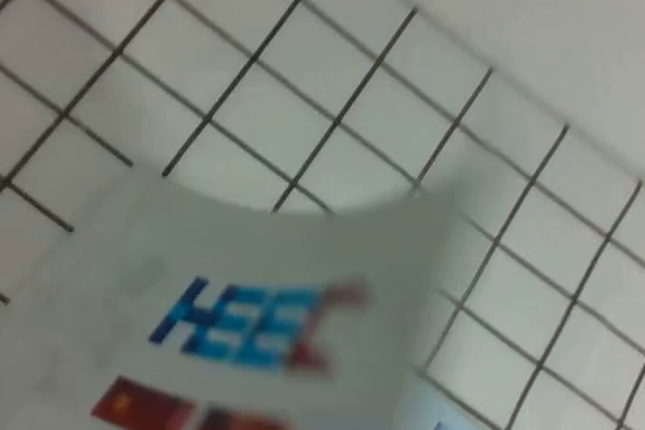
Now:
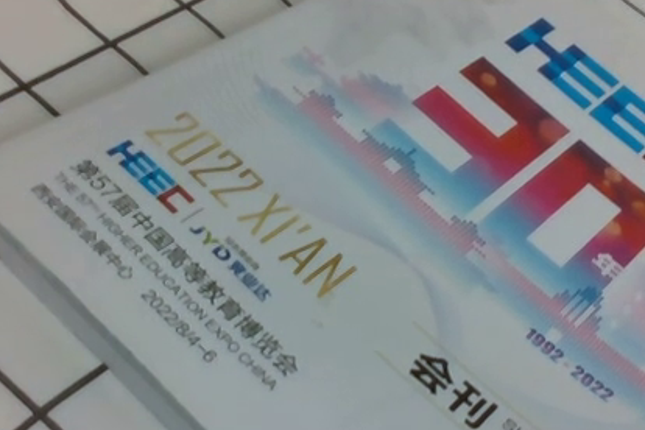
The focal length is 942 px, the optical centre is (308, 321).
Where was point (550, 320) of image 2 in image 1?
out of view
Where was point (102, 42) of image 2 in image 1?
out of view
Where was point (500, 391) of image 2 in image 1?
out of view
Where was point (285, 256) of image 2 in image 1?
out of view
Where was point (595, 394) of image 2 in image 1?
out of view
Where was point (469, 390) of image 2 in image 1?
out of view
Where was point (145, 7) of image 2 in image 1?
out of view
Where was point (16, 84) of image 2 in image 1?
out of view
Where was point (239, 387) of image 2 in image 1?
out of view
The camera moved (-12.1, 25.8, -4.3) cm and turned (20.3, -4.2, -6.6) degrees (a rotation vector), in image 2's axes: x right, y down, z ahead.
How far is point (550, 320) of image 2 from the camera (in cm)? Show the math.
In image 1: out of view, so can't triangulate
Depth by eye ≈ 32.0 cm
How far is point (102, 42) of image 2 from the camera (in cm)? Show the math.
In image 1: out of view, so can't triangulate
Depth by eye ≈ 34.2 cm
